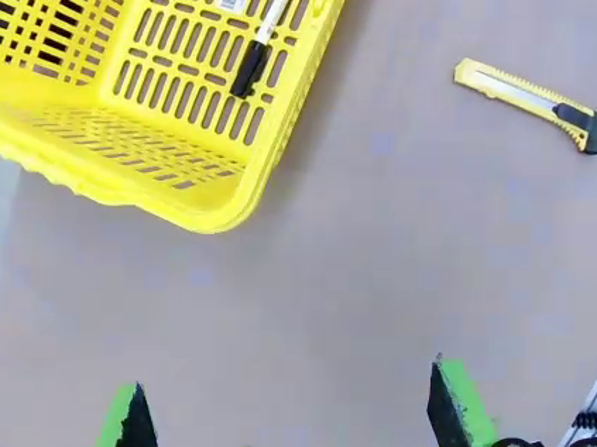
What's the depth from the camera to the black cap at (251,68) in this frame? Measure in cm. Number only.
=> 41.4
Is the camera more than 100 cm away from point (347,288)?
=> No
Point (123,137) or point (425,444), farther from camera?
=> point (425,444)
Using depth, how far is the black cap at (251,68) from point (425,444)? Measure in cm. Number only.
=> 36.5
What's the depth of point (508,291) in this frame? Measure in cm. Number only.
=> 40.7
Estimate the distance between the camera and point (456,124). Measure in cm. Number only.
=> 40.6
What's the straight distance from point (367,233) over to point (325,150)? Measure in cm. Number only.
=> 7.8
